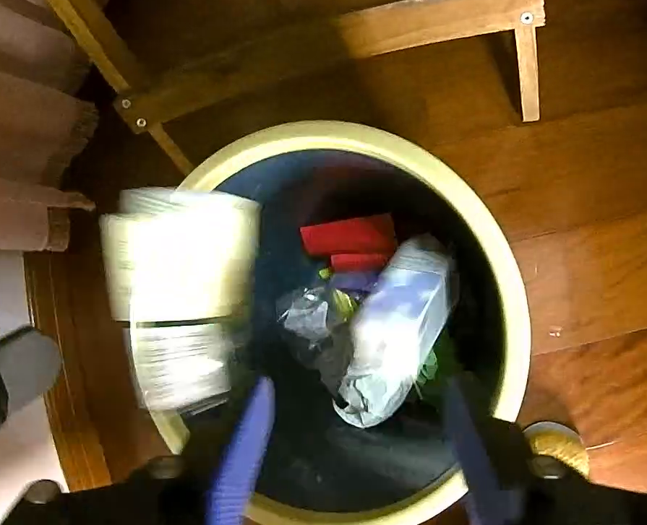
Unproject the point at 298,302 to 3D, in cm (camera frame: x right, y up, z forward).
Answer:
(-2.3, -3.6, 40.7)

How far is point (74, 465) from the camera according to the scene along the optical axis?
0.568 metres

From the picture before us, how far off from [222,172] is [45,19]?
542 millimetres

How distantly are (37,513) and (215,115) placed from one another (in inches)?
21.47

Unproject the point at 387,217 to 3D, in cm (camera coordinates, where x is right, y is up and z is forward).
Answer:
(5.4, 3.8, 37.4)

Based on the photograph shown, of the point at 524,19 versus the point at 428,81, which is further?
the point at 428,81

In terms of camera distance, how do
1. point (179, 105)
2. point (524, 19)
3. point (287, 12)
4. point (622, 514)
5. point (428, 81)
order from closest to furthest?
point (622, 514) → point (524, 19) → point (179, 105) → point (428, 81) → point (287, 12)

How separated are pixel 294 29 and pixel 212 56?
0.077m

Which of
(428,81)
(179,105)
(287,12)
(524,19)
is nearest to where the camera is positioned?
(524,19)

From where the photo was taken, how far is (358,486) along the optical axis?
0.287 m

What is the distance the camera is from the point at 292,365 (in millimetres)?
407

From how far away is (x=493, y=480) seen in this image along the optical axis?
0.075m

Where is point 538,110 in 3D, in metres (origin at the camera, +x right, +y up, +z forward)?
(0.222, 0.160, 0.407)

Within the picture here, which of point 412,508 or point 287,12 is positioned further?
point 287,12

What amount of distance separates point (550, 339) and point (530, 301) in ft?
0.150

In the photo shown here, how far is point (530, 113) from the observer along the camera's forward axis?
41.1cm

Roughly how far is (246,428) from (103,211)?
23.90 inches

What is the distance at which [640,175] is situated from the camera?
1.245 feet

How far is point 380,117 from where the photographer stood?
1.578 ft

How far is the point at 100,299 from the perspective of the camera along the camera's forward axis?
610 millimetres

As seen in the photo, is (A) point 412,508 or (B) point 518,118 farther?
(B) point 518,118

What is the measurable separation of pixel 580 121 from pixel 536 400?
30.3 centimetres

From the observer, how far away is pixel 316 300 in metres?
0.402
